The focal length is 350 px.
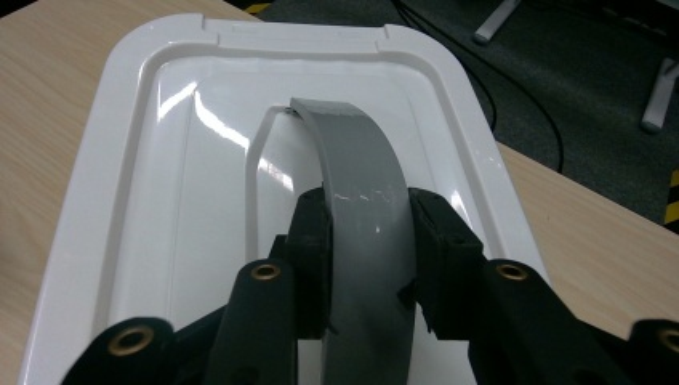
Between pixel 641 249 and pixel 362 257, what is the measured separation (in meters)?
0.41

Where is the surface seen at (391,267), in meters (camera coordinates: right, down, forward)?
(0.012, 0.018, 0.082)

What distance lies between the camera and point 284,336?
0.175 ft

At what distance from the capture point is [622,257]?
34.2 centimetres

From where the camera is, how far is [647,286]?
0.33 meters

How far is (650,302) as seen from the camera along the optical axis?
1.055 ft

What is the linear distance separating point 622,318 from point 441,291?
344 millimetres

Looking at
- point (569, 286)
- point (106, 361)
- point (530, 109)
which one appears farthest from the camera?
point (530, 109)

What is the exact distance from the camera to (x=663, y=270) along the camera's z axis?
340mm

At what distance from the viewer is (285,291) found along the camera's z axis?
0.06 metres

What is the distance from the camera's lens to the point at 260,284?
65 mm

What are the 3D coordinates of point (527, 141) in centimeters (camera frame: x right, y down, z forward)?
(66.7, -17.7, 122.4)

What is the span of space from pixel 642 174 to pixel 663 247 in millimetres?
1124

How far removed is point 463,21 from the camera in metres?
1.53

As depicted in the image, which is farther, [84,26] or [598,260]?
[84,26]

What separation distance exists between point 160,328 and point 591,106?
5.491 feet

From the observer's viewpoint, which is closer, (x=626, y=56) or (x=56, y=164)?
(x=56, y=164)

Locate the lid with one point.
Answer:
(160, 161)

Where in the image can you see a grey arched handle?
[364, 193]
